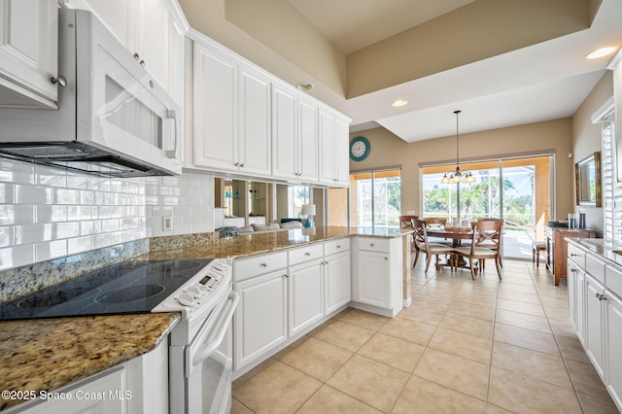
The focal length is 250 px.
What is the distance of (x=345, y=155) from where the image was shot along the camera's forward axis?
343cm

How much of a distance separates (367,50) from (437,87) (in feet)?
2.68

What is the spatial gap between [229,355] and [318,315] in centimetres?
101

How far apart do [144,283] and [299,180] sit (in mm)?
1839

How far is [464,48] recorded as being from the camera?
2.08 meters

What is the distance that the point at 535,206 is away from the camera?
16.6 ft

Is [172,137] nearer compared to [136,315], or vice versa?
[136,315]

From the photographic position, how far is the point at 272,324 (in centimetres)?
180

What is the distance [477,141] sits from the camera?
5387 millimetres

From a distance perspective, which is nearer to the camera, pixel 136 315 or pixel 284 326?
pixel 136 315

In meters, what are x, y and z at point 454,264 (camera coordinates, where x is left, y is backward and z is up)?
(-2.39, -4.19, -0.96)

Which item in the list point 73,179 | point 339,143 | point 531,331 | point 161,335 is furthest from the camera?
point 339,143

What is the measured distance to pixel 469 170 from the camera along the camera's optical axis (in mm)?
5695

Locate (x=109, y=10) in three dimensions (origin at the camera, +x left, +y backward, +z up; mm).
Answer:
(804, -1003, 784)

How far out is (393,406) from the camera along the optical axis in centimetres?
144

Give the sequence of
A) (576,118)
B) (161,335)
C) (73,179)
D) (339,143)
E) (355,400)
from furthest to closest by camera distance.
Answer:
(576,118) → (339,143) → (355,400) → (73,179) → (161,335)

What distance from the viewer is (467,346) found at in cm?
203

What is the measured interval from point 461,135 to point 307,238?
16.4 feet

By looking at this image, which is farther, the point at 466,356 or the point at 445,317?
the point at 445,317

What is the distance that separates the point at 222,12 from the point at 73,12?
108cm

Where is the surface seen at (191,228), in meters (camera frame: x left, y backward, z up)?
(0.95, -2.01, -0.17)

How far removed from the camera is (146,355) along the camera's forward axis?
0.69 meters

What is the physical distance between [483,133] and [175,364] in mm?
6438
